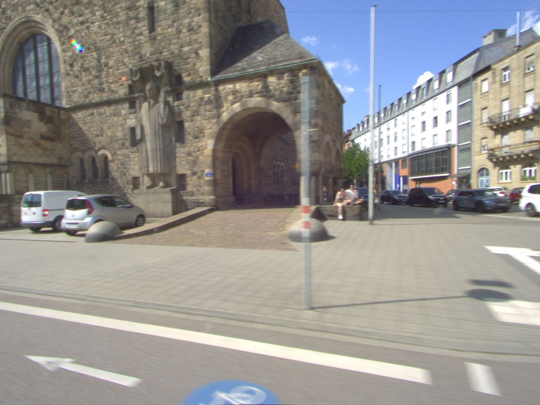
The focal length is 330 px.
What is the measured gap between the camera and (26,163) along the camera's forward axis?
17.9 metres

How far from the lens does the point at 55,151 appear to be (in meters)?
19.5

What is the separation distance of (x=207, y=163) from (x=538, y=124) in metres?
35.8

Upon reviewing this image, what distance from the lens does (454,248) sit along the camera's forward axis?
853 cm

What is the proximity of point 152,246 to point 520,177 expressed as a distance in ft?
135

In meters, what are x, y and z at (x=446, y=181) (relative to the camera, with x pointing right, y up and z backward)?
(26.81, 3.12, -51.47)

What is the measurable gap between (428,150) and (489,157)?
13.8m

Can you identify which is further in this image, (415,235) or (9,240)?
(9,240)

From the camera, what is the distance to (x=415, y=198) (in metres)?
30.1

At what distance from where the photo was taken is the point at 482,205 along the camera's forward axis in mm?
21003

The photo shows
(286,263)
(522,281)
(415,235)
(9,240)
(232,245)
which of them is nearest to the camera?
(522,281)

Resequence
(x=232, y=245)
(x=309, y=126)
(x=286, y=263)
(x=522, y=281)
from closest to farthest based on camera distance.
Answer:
(x=309, y=126) < (x=522, y=281) < (x=286, y=263) < (x=232, y=245)

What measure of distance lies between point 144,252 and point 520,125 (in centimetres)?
4198

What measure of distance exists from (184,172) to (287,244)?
962 cm

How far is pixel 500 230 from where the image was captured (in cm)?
1167

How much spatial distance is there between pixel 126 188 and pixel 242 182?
694cm

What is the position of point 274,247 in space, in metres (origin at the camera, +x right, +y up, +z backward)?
(0.13, -1.20, -9.20)

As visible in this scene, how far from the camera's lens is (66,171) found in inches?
796

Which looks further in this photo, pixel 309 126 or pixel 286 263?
pixel 286 263

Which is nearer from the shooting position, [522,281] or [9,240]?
[522,281]

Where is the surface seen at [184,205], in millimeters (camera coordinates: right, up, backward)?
(-4548, -140, -17367)

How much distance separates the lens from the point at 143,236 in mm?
12135

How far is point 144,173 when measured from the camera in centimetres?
1795
